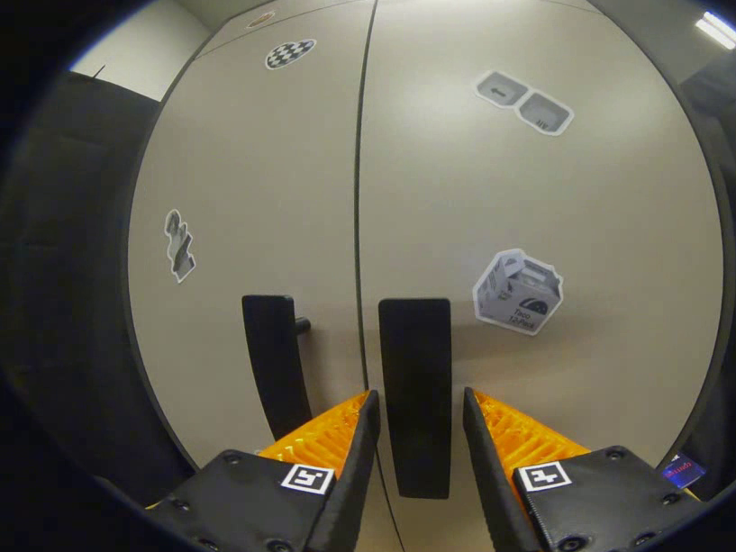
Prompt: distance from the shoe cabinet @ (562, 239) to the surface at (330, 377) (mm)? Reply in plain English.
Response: The actual distance between the shoe cabinet @ (562, 239) and the surface at (330, 377) is close to 164 mm.

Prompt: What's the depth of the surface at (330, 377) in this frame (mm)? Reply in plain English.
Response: The surface at (330, 377) sits 166 mm from the camera.

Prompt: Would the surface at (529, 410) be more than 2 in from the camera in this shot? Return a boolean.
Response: true

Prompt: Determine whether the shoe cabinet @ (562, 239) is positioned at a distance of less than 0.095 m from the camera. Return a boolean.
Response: false

